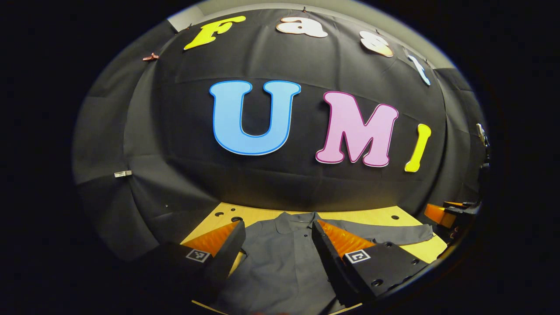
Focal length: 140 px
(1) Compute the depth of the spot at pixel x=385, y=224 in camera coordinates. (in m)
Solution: 0.49 m
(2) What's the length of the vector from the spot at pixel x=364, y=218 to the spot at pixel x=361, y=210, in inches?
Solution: 3 in
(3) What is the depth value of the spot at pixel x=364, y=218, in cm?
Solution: 58 cm
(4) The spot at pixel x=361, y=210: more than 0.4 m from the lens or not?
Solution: yep
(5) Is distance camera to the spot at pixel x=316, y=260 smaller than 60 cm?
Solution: yep
